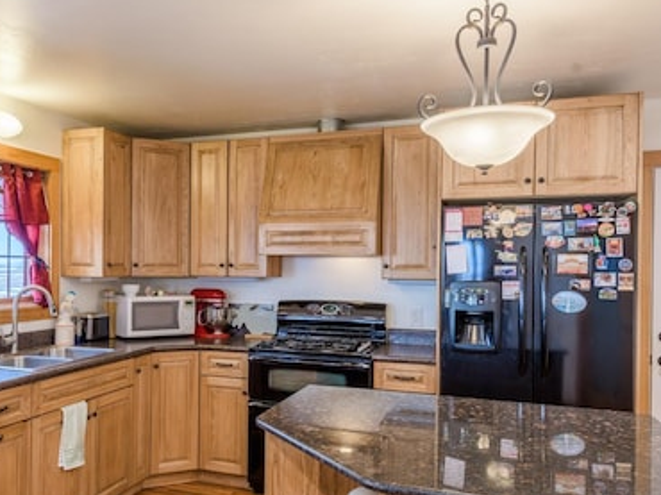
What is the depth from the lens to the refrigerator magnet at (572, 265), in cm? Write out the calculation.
Edges: (555, 264), (589, 264)
Actual span across the line of sight ≈ 17.3 cm
Span in the image = 589 - 555 = 34 px
Focal length ≈ 560 px
Depth = focal length × actual span / span in the image = 560 × 17.3 / 34 = 284.9 cm
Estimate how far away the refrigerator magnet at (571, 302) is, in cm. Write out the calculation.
Edges: (550, 302), (588, 302)
Actual span across the line of sight ≈ 19.6 cm
Span in the image = 588 - 550 = 38 px
Depth = focal length × actual span / span in the image = 560 × 19.6 / 38 = 288.8 cm
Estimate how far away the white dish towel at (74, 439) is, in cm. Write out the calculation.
Edges: (75, 402), (70, 470)
Actual span across the line of sight ≈ 35.1 cm
Span in the image = √((75 - 70)² + (470 - 402)²) = 68 px
Depth = focal length × actual span / span in the image = 560 × 35.1 / 68 = 289.1 cm
